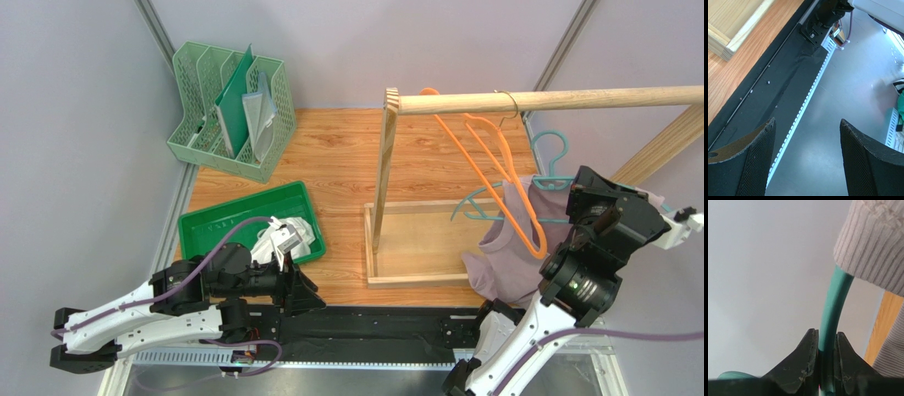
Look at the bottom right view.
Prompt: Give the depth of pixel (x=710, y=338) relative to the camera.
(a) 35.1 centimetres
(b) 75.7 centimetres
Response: b

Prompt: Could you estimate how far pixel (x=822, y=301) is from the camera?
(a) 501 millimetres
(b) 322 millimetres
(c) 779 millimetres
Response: c

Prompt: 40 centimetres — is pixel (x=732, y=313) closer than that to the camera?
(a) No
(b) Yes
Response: a

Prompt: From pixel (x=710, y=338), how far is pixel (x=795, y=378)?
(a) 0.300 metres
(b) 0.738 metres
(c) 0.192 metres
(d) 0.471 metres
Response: b

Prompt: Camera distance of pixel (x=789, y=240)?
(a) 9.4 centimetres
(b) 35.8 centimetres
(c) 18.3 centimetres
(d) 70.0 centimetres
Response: d

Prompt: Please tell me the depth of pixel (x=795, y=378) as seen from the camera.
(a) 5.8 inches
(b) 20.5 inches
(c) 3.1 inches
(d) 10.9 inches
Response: c

